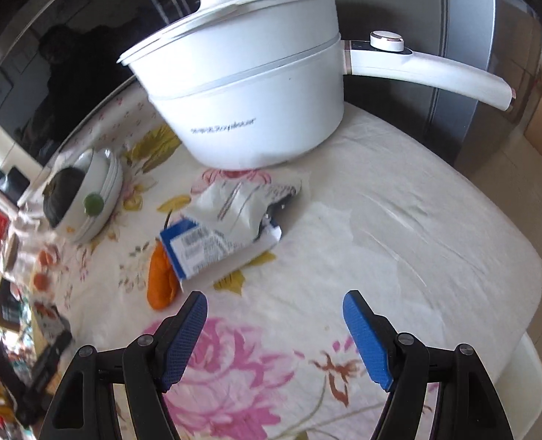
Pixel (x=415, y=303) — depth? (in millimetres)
Approximately 143 millimetres.
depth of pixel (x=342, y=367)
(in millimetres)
136 millimetres.
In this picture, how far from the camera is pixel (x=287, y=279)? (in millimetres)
The depth is 184 millimetres.
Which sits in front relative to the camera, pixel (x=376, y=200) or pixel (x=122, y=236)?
Pixel (x=376, y=200), it seems.
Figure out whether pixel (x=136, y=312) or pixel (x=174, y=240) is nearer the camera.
Pixel (x=174, y=240) is closest.
